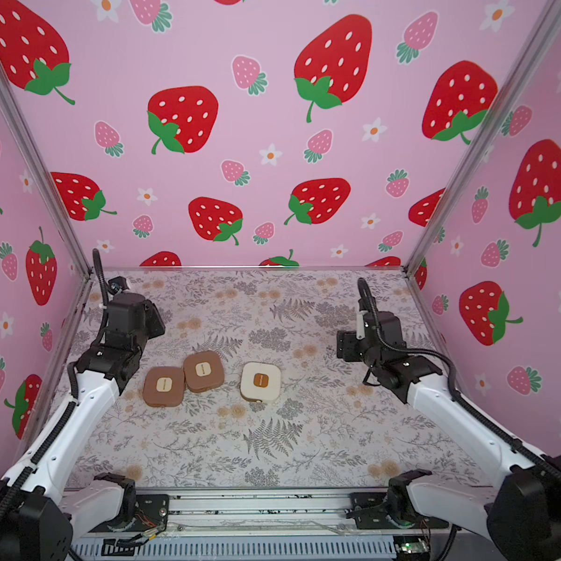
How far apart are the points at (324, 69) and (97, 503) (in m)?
1.00
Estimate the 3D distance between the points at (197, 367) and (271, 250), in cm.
50.1
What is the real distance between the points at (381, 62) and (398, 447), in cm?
91.3
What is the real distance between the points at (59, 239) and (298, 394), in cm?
89.4
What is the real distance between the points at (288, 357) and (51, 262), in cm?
77.4
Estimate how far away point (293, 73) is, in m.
0.80
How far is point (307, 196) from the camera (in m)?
1.05
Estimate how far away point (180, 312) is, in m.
1.11
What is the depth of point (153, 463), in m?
0.82
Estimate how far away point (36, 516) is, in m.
0.38
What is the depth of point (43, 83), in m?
0.81
